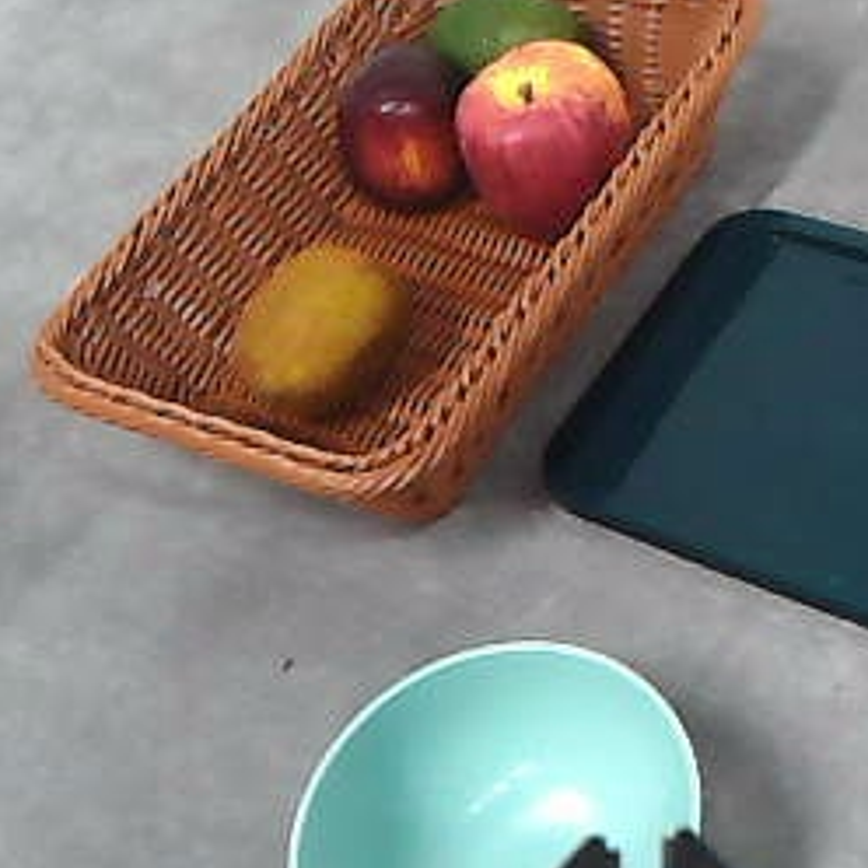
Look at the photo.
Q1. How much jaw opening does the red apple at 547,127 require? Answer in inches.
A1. about 2.6 inches

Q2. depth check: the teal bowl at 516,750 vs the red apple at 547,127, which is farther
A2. the red apple

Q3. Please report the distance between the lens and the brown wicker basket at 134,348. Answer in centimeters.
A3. about 63.3 centimeters

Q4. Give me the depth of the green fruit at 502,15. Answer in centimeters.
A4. about 66.5 centimeters

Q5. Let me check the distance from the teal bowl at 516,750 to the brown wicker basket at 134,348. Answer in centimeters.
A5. about 26.1 centimeters

